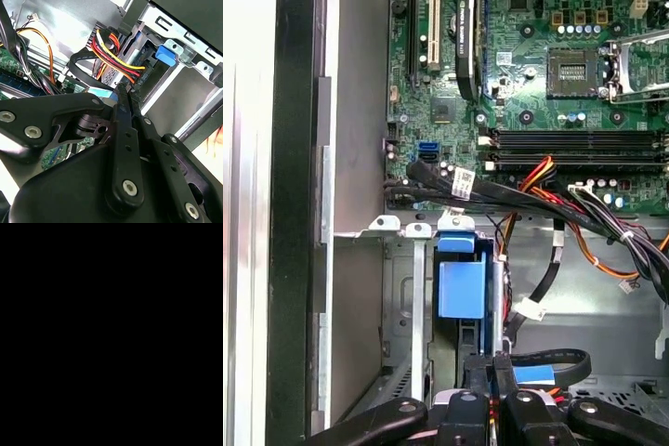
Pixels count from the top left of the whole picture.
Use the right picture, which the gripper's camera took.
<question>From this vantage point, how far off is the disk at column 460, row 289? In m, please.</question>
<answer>0.172m</answer>
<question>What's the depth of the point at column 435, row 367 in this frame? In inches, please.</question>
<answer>7.0in</answer>
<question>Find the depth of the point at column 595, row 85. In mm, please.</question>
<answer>298mm</answer>
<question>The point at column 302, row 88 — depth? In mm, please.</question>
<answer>166mm</answer>
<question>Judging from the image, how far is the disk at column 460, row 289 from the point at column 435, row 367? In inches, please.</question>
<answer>1.6in</answer>
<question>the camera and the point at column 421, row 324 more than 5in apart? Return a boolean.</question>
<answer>true</answer>
